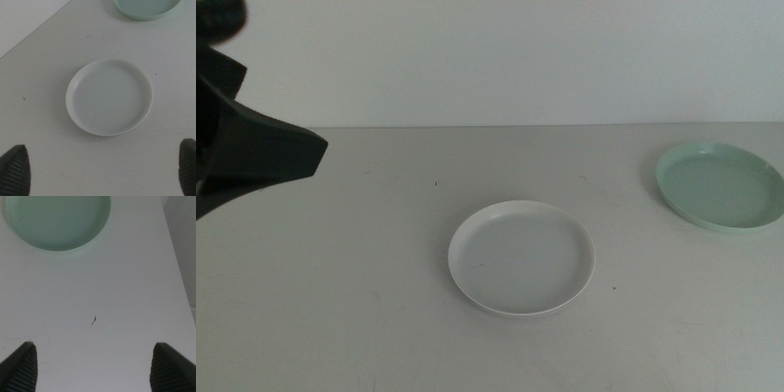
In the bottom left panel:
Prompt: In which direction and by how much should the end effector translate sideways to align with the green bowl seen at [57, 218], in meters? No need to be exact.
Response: Left 0.05 m.

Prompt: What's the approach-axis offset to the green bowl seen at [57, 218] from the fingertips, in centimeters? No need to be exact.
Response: 38 cm.

